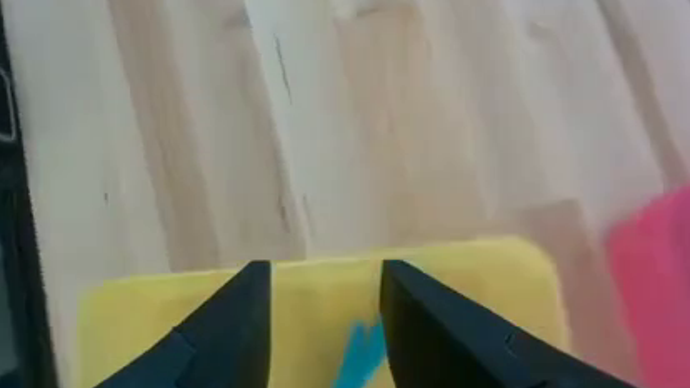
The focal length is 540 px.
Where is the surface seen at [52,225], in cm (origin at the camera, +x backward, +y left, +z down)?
(-27.7, 15.8, 1.7)

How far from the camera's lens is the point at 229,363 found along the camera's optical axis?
64 mm

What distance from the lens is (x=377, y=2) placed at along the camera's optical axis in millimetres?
297

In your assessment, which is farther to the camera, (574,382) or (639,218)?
(639,218)

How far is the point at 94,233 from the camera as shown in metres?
0.276

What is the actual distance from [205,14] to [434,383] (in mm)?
267

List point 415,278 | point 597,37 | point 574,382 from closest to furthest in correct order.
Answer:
point 574,382
point 415,278
point 597,37

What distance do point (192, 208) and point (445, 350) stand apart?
0.727 ft

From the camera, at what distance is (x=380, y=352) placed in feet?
0.872

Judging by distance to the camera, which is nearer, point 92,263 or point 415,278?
point 415,278

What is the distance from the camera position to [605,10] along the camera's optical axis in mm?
295

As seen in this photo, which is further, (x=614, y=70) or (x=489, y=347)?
(x=614, y=70)

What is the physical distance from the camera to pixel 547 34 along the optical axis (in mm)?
293

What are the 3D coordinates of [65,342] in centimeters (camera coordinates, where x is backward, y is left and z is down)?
(-26.6, 14.5, 7.7)

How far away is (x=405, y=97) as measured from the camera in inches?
11.33

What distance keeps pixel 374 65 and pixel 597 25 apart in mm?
116

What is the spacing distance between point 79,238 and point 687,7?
0.338 meters

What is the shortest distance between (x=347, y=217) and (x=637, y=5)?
18.6 centimetres

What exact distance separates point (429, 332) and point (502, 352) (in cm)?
1.4

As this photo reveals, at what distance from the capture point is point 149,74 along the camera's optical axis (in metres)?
0.291

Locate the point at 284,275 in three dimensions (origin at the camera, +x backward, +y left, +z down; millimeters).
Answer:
(-272, 31, 41)

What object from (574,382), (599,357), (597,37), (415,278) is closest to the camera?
(574,382)

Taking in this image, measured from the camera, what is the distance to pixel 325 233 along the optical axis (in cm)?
27.6
